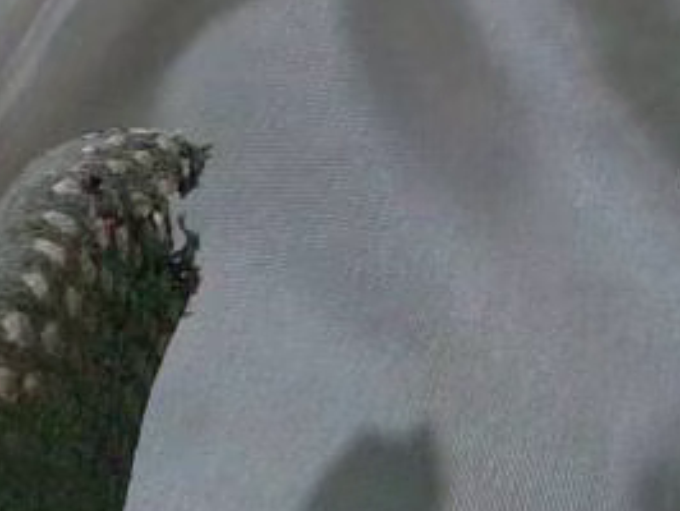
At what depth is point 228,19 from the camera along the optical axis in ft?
0.674

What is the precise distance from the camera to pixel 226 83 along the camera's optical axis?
0.633ft

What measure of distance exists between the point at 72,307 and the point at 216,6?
0.481ft

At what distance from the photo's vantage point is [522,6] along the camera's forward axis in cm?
17.1

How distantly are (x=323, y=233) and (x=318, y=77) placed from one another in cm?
3.6

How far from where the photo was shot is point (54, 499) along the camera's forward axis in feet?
0.230

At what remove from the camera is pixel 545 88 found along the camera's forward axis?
0.521 ft

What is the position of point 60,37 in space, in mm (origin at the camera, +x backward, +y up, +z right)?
(-234, 49, -63)

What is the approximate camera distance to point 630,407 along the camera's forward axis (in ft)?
0.408

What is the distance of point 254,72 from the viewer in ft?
0.628

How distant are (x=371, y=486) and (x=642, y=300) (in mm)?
42

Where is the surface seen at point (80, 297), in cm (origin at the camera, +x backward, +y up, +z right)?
(-7.6, -0.3, -1.8)

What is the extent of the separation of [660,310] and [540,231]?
0.022 meters

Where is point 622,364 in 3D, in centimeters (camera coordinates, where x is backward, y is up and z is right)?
(-12.8, -1.3, 3.5)

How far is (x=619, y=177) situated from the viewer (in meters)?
0.144

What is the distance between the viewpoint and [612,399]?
4.96 inches

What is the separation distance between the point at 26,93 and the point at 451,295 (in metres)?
0.122
